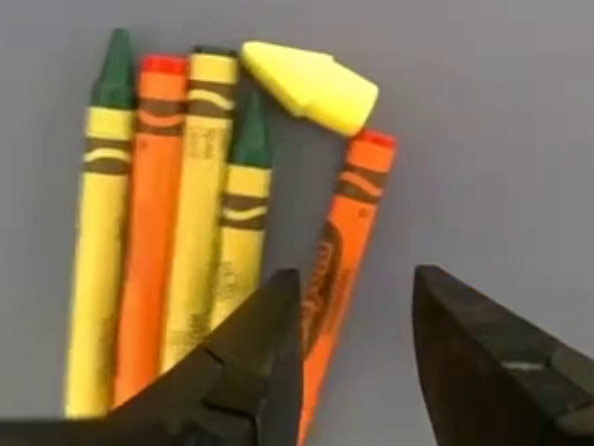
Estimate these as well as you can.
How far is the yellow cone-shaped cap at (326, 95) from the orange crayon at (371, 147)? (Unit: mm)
It's about 14 millimeters.
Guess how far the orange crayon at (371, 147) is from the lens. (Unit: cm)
Approximately 11.5 centimeters.
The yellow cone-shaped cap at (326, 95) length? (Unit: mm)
25 millimeters end to end.
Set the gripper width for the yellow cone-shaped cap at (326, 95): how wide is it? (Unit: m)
Maybe 0.012 meters.
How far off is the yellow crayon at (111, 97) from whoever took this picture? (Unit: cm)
Looks like 10.9 centimeters.
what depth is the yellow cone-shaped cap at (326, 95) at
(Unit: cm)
Maybe 11.0 centimeters.
